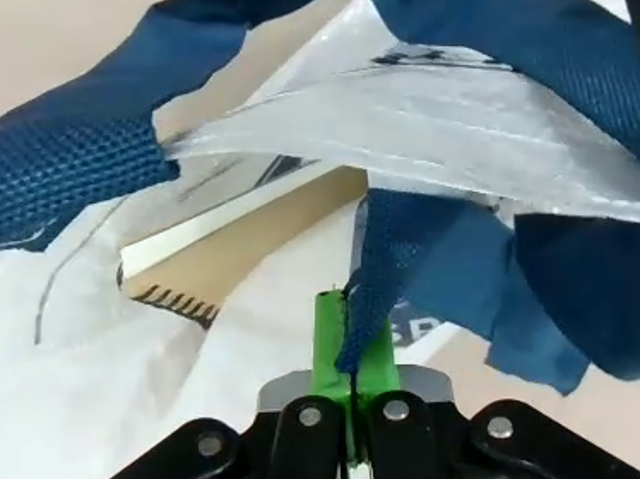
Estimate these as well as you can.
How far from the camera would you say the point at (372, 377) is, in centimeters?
12.0 cm
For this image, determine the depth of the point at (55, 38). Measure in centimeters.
30.3 cm
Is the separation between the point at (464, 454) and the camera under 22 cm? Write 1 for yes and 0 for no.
1
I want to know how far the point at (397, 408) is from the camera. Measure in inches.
4.1 in
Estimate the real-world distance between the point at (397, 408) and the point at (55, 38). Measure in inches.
11.3 in
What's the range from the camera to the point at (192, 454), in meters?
0.098 m
